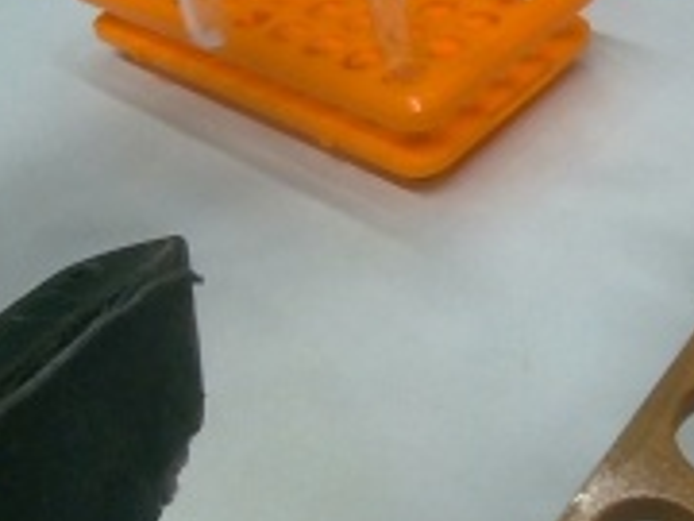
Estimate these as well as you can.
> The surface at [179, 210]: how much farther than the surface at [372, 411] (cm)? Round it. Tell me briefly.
10 centimetres, approximately.
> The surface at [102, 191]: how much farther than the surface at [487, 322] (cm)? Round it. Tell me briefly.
10 centimetres, approximately.
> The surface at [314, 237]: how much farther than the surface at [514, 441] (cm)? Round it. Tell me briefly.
9 centimetres, approximately.
